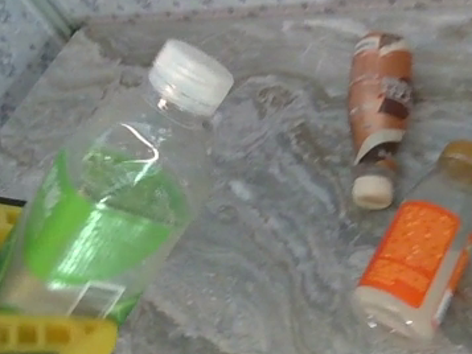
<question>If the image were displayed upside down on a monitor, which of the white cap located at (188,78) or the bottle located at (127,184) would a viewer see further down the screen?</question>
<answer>the white cap</answer>
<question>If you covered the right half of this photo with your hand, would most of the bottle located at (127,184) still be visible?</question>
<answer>yes</answer>
